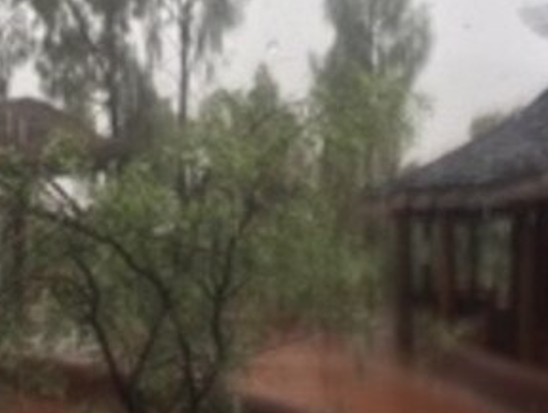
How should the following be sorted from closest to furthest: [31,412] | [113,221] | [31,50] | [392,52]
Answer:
[113,221] < [31,412] < [31,50] < [392,52]

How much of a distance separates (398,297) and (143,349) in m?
10.2

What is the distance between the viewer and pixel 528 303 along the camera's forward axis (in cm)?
1436

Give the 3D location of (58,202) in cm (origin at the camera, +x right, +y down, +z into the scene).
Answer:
(-130, -2, 791)

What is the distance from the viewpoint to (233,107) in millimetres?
7837

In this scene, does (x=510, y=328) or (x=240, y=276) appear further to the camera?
(x=510, y=328)

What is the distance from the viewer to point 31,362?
29.5ft

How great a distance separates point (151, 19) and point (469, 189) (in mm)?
10345

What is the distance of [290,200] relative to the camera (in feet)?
26.3

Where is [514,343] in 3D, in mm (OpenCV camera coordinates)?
(2934, 1671, 15985)

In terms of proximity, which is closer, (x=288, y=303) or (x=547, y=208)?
(x=288, y=303)

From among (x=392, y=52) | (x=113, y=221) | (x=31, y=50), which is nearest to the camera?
(x=113, y=221)

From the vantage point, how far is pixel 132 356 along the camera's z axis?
339 inches

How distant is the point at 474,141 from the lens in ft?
57.1

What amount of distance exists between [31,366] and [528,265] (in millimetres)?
7063

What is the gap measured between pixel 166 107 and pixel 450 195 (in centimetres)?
409

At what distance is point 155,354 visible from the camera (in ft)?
28.1

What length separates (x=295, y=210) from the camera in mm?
8018

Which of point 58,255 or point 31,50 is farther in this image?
point 31,50

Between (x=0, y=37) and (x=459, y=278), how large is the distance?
846 centimetres

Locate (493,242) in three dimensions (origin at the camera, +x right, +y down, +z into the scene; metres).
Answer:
(3.78, 0.63, 22.66)

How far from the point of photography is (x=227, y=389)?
8.96m

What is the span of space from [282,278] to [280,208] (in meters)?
0.46
